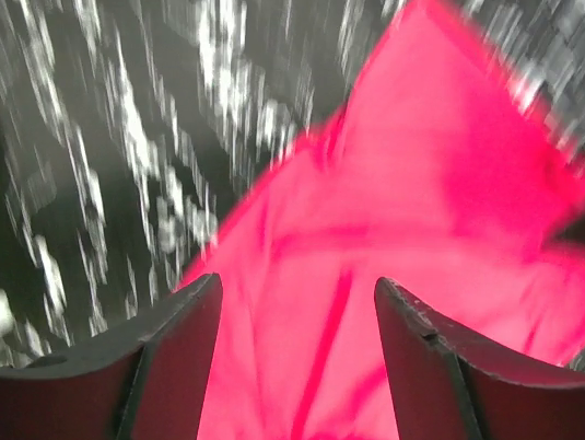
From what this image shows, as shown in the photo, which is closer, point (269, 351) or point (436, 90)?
point (269, 351)

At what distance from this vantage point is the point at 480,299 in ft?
1.466

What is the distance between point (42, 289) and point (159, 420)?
1.158 ft

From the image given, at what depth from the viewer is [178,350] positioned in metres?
0.102

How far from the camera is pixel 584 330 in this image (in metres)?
0.460

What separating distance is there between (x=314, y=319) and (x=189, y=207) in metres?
0.163

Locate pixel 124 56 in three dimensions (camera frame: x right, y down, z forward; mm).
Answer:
(-170, -165, 438)

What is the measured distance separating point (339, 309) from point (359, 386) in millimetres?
77

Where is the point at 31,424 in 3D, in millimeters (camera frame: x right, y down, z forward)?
(-33, 26, 53)

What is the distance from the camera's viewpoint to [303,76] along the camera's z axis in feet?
1.526

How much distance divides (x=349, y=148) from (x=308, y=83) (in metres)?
0.083

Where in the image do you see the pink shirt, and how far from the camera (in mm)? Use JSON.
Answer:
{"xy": [445, 206], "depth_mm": 460}

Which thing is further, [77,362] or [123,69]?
[123,69]

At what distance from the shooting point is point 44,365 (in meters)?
0.074

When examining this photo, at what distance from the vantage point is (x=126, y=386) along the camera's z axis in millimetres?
74

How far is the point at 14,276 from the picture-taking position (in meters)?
0.381

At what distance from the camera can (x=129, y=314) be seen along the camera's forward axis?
1.280 feet

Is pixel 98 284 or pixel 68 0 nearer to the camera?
pixel 98 284
